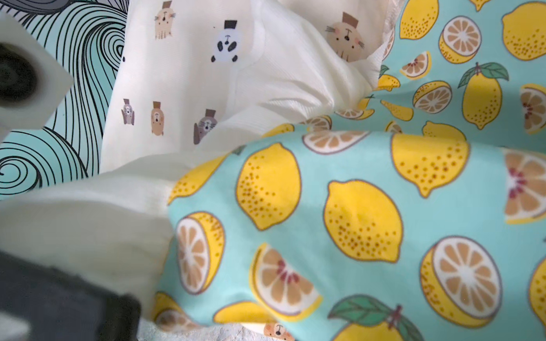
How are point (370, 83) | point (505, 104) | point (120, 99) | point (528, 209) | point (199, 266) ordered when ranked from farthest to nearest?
point (120, 99) > point (370, 83) > point (505, 104) > point (199, 266) > point (528, 209)

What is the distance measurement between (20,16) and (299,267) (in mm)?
688

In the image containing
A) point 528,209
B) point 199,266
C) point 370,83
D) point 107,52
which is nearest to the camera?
point 528,209

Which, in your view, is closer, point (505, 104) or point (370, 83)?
point (505, 104)

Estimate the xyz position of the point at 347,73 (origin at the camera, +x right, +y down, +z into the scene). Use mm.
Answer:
(46, -55, 160)

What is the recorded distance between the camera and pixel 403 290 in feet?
0.213

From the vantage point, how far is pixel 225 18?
22.8 centimetres

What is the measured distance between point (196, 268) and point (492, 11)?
17.7 cm

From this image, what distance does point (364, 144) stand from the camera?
0.076 meters

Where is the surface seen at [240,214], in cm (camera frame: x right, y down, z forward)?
(-0.9, 1.3, 8.2)

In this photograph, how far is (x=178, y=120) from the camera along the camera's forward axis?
0.799 feet

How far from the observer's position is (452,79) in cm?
14.1

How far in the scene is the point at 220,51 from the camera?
0.746 feet

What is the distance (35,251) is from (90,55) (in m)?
0.648

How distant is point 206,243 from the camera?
0.268 feet

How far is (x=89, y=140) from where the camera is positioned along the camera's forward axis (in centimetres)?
58.8

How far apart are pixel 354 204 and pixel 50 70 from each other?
13.8 cm

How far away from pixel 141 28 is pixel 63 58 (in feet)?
1.314

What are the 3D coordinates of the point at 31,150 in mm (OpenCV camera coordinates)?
(-423, -29, 540)

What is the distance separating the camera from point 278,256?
0.074 meters

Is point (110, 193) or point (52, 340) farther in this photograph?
point (110, 193)

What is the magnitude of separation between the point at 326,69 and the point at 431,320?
0.443 ft
